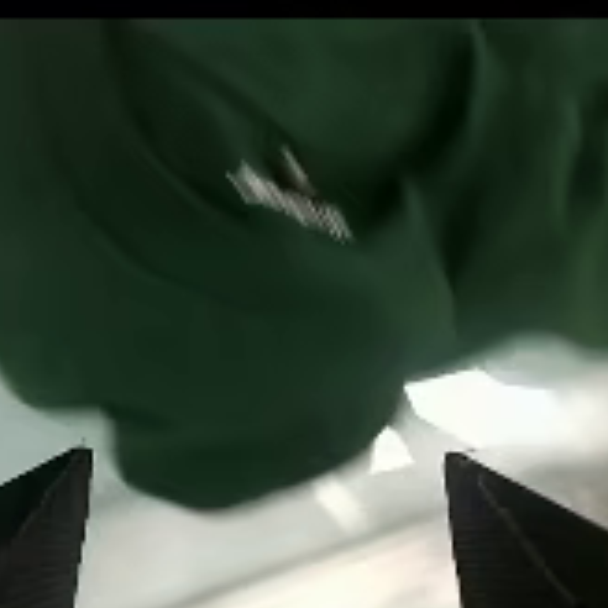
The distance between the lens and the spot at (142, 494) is 0.32 m.
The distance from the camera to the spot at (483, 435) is 0.40 m.
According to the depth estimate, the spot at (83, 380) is 0.29 m from the camera.
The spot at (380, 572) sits 0.39 m from the camera.
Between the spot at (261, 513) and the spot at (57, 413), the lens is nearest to the spot at (57, 413).
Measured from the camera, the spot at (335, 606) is 0.38 m away.
